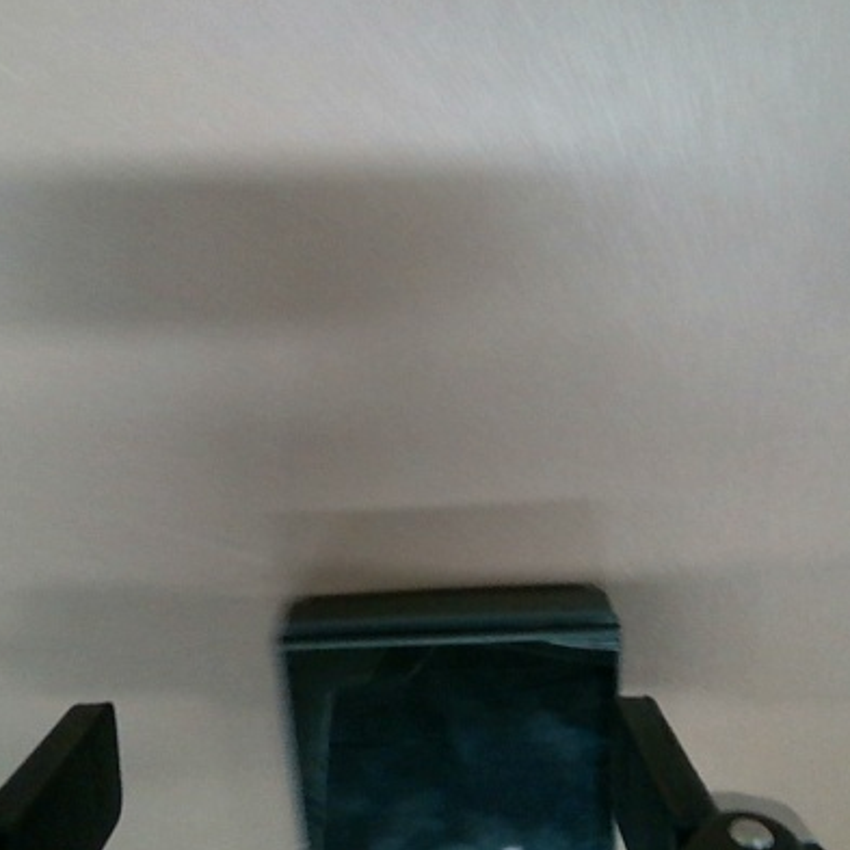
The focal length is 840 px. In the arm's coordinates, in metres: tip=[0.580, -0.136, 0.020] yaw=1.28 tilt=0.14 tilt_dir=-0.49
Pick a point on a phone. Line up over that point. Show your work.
Phone: pixel (450, 710)
Spot straight below the gripper: (369, 682)
Gap right in the picture: about 0.017 m
Gap up in the picture: about -0.007 m
Picture right, in the arm's axes = (cos(yaw), sin(yaw)) = (cos(1.28), sin(1.28)) = (0.287, 0.958)
Picture up, in the arm's axes = (-sin(yaw), cos(yaw)) = (-0.958, 0.287)
Move = gap right * picture right + gap up * picture up = 0.017 * (0.287, 0.958) + (-0.007) * (-0.958, 0.287) = (0.012, 0.014) m
New position = tip + move = (0.580, -0.136) + (0.012, 0.014) = (0.592, -0.122) m
Distance to move = sqrt(0.012^2 + 0.014^2) = 0.018 m
Lined up before moving (within 0.02 m)? 0.018 < 0.02, so yes
